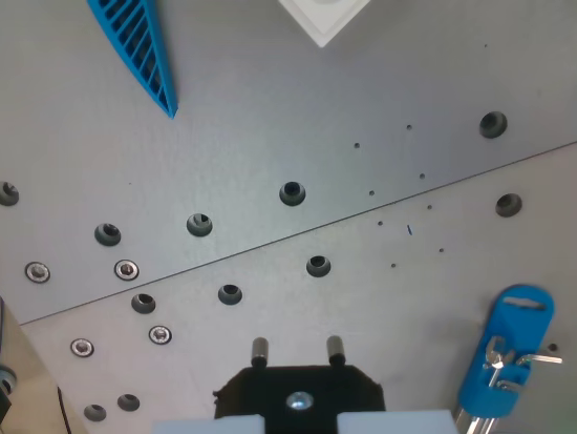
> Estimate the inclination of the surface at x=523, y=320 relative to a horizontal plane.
around 9 degrees
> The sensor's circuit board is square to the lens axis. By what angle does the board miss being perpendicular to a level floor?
around 67 degrees
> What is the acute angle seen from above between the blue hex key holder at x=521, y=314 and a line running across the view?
around 72 degrees
